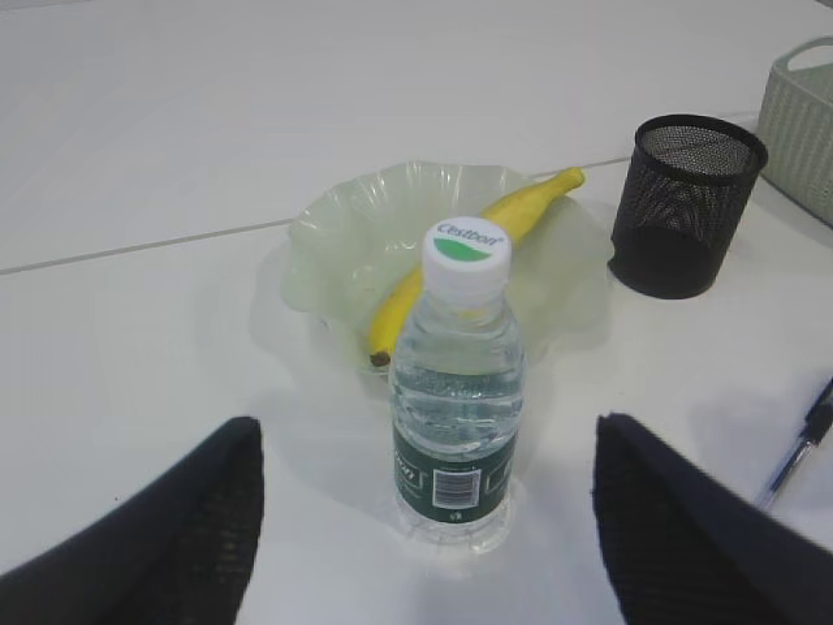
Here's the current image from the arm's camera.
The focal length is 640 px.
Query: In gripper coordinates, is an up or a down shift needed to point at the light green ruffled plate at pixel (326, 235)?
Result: It's down.
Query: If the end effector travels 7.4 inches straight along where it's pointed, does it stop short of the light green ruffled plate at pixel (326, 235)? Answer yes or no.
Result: yes
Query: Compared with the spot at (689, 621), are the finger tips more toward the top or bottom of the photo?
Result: The finger tips are closer to the top edge than the spot at (689, 621).
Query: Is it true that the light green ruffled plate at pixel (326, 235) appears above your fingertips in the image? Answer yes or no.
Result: Yes.
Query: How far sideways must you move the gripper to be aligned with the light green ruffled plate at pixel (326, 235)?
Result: It comes to 2.7 inches to the left.
